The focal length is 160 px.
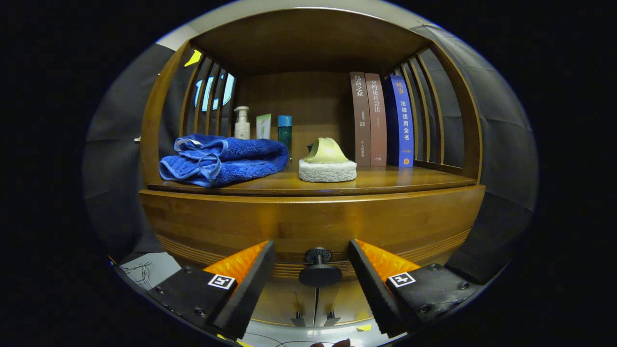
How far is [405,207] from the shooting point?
12.7 cm

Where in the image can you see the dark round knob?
[319,270]

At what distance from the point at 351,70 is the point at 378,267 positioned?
1.949 feet

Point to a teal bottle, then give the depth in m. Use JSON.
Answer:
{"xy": [285, 130], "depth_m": 0.371}

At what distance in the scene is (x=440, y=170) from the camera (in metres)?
0.245

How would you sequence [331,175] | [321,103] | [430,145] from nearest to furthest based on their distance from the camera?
[331,175]
[430,145]
[321,103]

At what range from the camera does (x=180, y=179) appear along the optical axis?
0.149 metres

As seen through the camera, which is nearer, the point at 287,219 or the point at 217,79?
the point at 287,219

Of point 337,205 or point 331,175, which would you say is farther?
point 331,175

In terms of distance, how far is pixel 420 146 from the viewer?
0.321 m

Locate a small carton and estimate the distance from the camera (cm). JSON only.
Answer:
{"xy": [263, 126], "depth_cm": 36.9}

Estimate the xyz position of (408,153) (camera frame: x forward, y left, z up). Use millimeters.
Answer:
(305, -216, 68)

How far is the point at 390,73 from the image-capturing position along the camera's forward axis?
361 millimetres

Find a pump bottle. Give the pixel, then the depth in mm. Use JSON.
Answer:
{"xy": [241, 123], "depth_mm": 358}

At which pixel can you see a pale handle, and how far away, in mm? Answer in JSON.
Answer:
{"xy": [327, 152], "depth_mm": 187}

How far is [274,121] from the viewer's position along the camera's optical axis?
0.452m

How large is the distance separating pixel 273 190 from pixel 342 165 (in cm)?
8.4

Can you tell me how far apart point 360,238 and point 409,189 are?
77 millimetres

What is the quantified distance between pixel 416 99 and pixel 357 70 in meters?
0.233

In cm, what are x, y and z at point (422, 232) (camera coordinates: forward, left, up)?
(13.1, -12.0, -6.5)

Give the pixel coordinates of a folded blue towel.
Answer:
(223, 162)

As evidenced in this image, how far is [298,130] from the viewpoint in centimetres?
46.2

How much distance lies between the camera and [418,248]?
0.440 ft
